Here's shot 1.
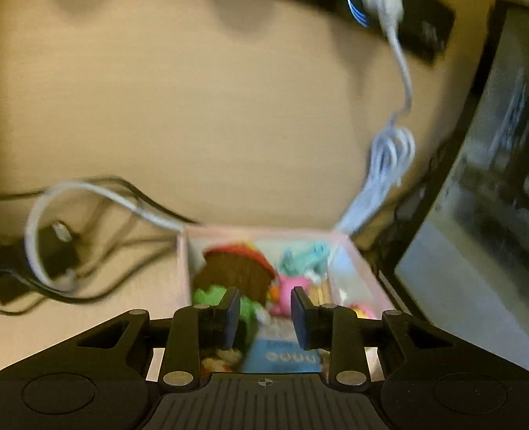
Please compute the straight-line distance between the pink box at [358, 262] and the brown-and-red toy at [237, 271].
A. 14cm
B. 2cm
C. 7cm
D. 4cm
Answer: A
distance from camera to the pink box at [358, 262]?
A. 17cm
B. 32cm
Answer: B
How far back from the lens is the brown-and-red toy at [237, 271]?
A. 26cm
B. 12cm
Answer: A
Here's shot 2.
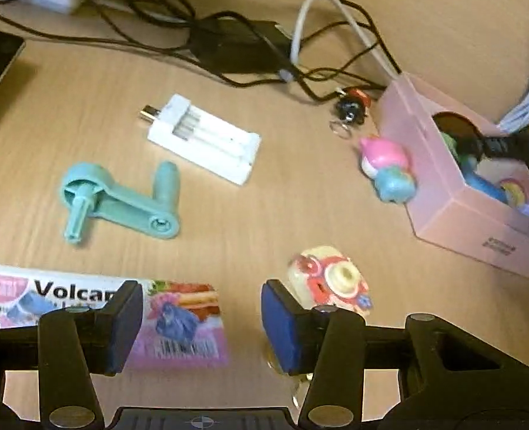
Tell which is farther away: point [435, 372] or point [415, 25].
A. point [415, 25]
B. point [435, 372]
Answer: A
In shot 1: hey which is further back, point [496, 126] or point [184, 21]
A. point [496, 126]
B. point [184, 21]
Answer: A
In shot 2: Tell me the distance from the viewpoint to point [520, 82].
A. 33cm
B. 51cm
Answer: B
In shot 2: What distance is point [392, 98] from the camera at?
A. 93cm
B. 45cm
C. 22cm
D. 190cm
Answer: B
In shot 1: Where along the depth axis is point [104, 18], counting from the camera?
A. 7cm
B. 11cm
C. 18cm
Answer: C
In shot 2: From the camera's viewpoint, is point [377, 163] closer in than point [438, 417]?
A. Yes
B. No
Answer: B
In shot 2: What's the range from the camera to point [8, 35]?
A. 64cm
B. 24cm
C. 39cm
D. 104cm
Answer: B
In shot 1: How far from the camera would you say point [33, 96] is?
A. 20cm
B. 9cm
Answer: A
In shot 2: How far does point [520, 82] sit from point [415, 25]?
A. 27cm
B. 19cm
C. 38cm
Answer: B
